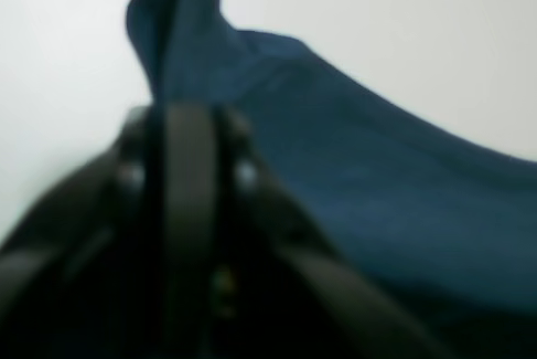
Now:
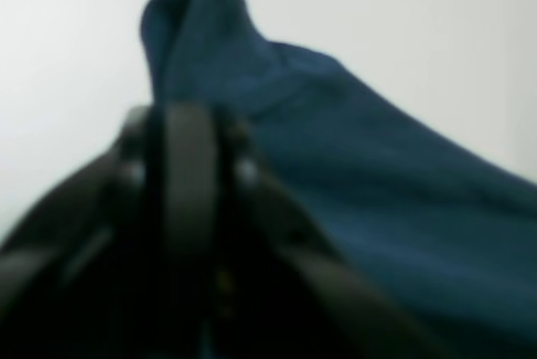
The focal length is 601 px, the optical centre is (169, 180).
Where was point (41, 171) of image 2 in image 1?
hidden
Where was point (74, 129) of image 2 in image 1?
hidden
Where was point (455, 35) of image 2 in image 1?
out of view
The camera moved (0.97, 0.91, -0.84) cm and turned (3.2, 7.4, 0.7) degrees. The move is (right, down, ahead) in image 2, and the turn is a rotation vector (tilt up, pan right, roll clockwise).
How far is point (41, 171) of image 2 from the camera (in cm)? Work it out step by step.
In image 1: hidden, so can't triangulate
Depth ≈ 18.9 cm
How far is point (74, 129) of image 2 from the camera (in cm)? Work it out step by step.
In image 1: hidden, so can't triangulate
Depth ≈ 19.6 cm
